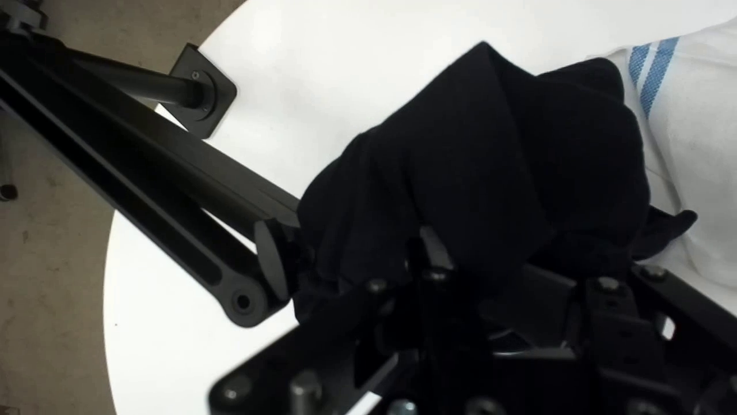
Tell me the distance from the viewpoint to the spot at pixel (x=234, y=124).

Its depth is about 482 mm.

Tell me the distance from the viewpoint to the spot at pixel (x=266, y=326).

Its depth is about 487 mm.

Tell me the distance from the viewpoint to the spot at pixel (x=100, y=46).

Its depth is about 1541 mm.

